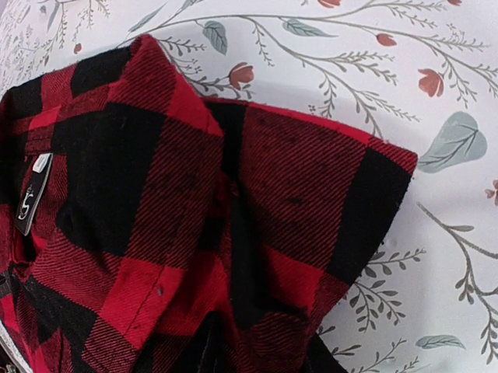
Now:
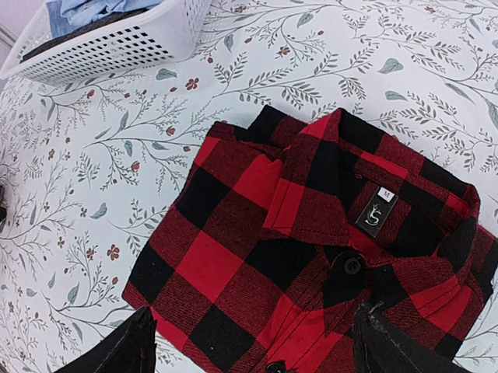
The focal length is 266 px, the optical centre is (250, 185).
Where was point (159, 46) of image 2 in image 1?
out of view
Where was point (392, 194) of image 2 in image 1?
moved
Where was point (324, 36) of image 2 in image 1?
out of view
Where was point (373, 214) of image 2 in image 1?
moved
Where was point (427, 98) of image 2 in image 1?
out of view
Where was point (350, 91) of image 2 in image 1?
out of view
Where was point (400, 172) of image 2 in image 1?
moved
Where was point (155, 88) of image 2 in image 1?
out of view
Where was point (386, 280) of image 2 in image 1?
moved
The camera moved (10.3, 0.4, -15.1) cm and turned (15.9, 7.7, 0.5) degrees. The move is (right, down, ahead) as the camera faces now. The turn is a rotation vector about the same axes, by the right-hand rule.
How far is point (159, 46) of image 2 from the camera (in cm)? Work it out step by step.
Same point in image 1: out of view, so can't triangulate
Estimated depth: about 24.1 cm
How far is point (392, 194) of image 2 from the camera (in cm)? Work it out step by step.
Same point in image 1: it moved, so can't triangulate
Estimated depth: about 16.7 cm
